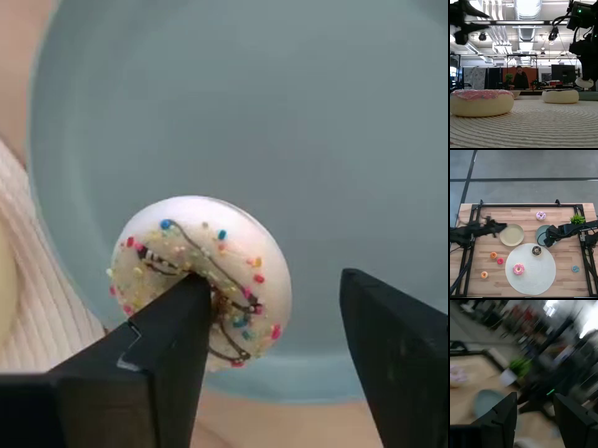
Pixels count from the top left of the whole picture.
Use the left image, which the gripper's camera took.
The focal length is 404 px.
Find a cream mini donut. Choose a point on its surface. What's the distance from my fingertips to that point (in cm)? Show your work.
Where the fingertips would meet: pixel (284, 293), depth ≈ 10.9 cm
Cream mini donut: pixel (211, 268), depth ≈ 9.5 cm
Ahead = object depth − fingertip depth = 9.5 − 10.9 = -1.4 cm
Right of the fingertips ≈ -1.9 cm
Down from the fingertips ≈ -0.8 cm
Total distance = √(ahead² + right² + down²) = √((-1.4)² + (-1.9)² + (-0.8)²) = 2.5 cm
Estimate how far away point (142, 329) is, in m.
0.071
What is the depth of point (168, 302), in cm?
8.3
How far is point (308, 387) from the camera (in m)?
0.147
